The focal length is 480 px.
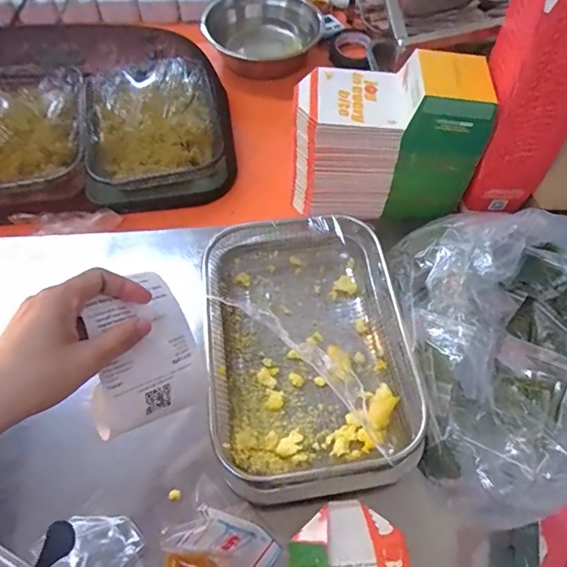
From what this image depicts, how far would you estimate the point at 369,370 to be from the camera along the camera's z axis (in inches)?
21.60

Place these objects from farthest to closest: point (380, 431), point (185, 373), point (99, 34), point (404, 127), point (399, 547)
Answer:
point (99, 34)
point (404, 127)
point (380, 431)
point (399, 547)
point (185, 373)

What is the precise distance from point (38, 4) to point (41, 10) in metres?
0.026

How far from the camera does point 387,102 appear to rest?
59.8 cm

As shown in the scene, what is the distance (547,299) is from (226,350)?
15.77 inches

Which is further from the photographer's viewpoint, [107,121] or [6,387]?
[107,121]

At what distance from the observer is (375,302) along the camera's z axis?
57.3cm

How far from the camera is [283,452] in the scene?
1.623 feet

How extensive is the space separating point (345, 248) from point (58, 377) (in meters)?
0.391

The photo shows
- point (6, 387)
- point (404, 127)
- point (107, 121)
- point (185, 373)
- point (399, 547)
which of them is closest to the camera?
point (6, 387)

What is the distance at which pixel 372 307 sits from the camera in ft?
1.886

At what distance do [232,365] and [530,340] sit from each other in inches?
13.52

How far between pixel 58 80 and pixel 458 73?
0.649 meters

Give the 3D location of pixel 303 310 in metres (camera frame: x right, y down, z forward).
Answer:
(0.025, 0.033, 0.596)

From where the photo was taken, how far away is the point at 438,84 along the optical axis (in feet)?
1.799

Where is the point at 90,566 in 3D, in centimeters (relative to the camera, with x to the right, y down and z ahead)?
(-17.4, 25.5, 45.4)

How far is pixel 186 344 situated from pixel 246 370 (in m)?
0.180

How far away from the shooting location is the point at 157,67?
830 mm

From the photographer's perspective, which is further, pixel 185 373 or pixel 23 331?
pixel 185 373

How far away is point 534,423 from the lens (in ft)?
1.587

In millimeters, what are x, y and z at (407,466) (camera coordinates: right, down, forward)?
(122, 179, 475)

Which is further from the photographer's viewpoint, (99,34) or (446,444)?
(99,34)

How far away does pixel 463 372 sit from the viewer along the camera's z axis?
0.491m
